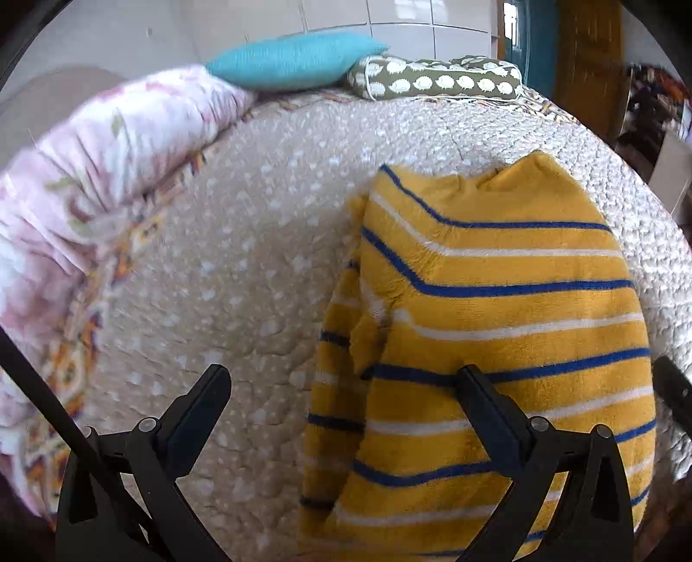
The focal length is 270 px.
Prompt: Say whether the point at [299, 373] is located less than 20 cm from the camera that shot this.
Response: Yes

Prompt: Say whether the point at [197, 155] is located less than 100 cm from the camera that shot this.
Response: Yes

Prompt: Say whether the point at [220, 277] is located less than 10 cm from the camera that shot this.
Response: No

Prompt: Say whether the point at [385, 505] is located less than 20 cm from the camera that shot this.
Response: Yes

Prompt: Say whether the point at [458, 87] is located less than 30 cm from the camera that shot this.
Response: No

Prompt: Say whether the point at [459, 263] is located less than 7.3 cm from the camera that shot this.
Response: No

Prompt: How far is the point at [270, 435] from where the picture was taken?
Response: ~13.4 cm

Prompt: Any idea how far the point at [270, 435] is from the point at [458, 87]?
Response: ~66.1 cm

